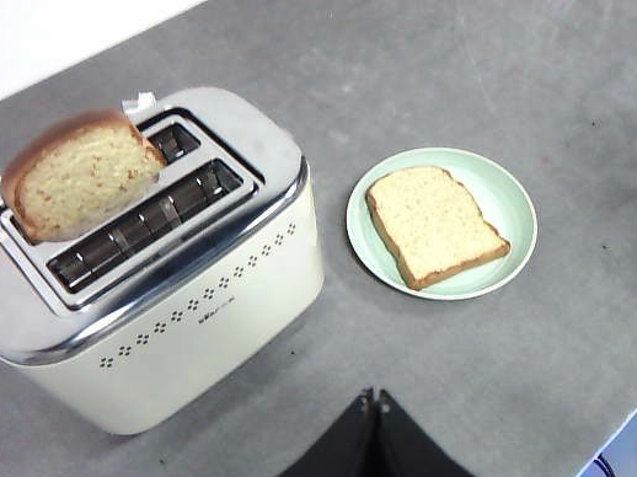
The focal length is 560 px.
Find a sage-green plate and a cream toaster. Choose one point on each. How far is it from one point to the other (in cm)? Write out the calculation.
Sage-green plate: at (508, 196), depth ≈ 63.7 cm
Cream toaster: at (181, 307), depth ≈ 39.4 cm
Offset across the image ≈ 31.4 cm
Depth offset = 63.7 - 39.4 = 24.3 cm
Distance = sqrt(offset across the image^2 + depth offset^2) = sqrt(31.4^2 + 24.3^2) = 39.7 cm
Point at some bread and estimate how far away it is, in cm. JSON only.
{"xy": [435, 221], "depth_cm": 59.5}
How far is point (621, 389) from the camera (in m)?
0.525
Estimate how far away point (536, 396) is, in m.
0.522
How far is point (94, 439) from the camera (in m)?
0.506
